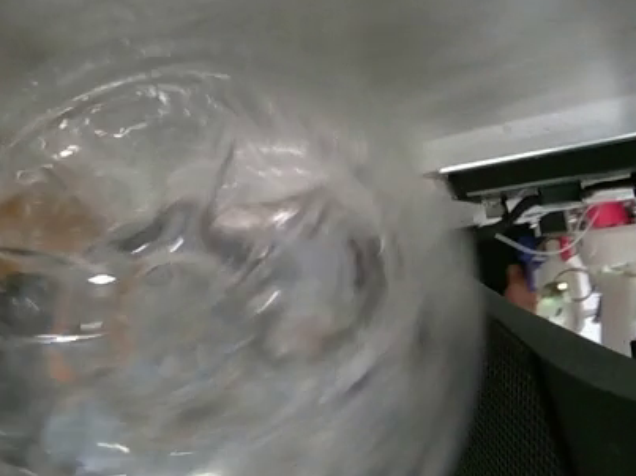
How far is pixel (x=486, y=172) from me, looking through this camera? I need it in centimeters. 25.0 cm
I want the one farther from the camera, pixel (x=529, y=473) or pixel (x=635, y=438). Pixel (x=529, y=473)
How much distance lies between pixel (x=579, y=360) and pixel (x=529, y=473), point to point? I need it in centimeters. 1.7 cm
